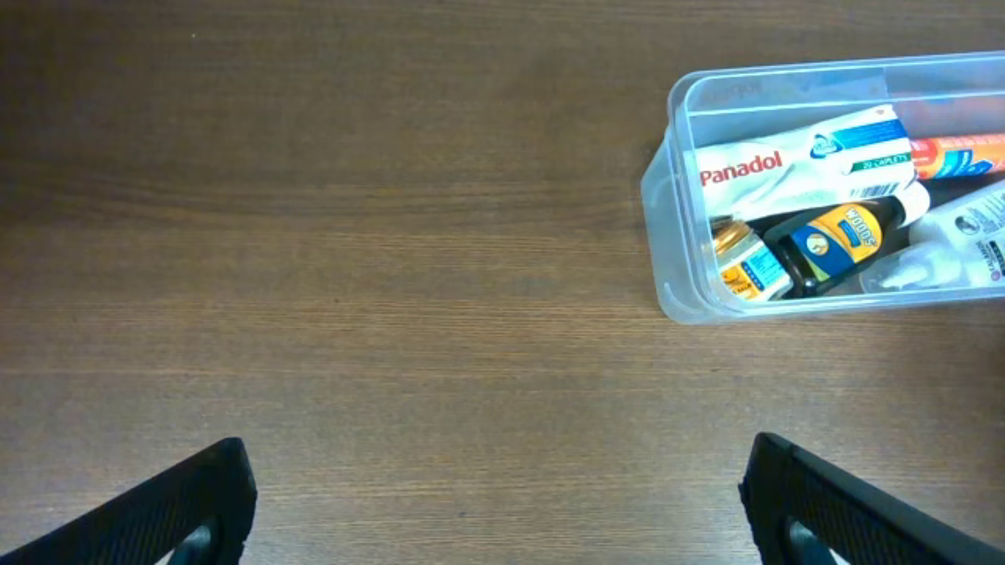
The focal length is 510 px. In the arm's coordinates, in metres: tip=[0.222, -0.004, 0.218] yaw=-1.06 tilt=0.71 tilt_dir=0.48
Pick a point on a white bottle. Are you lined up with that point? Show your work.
White bottle: pixel (953, 256)
Where the gripper would land if lowered vertically: (491, 430)
Gap right in the image: about 0.291 m
Gap up in the image: about 0.108 m
Image right, in the arm's axes = (cos(yaw), sin(yaw)) = (cos(-1.06), sin(-1.06)) = (0.489, -0.872)
Image up, in the arm's axes = (-sin(yaw), cos(yaw)) = (0.872, 0.489)
Move = gap right * image right + gap up * image up = 0.291 * (0.489, -0.872) + 0.108 * (0.872, 0.489) = (0.236, -0.201) m
New position = tip + move = (0.222, -0.004) + (0.236, -0.201) = (0.458, -0.205) m
Distance to move = sqrt(0.236^2 + (-0.201)^2) = 0.310 m
Lined up (within 0.02 m)? 0.310 >= 0.02, so no
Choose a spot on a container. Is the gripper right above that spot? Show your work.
Container: pixel (734, 104)
Where the gripper would land if lowered vertically: (491, 430)
Gap right in the image: about 0.139 m
Gap up in the image: about 0.187 m
Image right, in the arm's axes = (cos(yaw), sin(yaw)) = (cos(-1.06), sin(-1.06)) = (0.489, -0.872)
Image up, in the arm's axes = (-sin(yaw), cos(yaw)) = (0.872, 0.489)
Move = gap right * image right + gap up * image up = 0.139 * (0.489, -0.872) + 0.187 * (0.872, 0.489) = (0.231, -0.030) m
New position = tip + move = (0.222, -0.004) + (0.231, -0.030) = (0.453, -0.034) m
Distance to move = sqrt(0.231^2 + (-0.030)^2) = 0.233 m
Lined up (within 0.02 m)? 0.233 >= 0.02, so no
